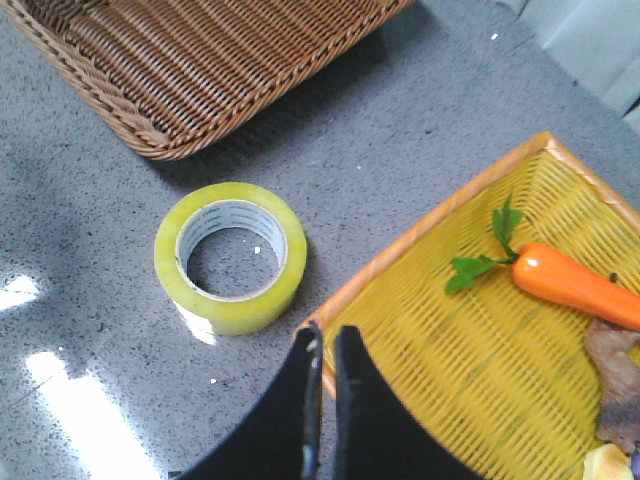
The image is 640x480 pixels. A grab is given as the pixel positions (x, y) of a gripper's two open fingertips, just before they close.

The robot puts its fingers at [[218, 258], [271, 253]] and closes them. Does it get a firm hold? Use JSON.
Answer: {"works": false, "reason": "too_narrow"}

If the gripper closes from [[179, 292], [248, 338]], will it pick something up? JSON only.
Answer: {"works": false, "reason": "finger_hits_object"}

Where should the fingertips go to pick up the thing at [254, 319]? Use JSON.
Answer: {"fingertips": [[264, 259], [316, 255]]}

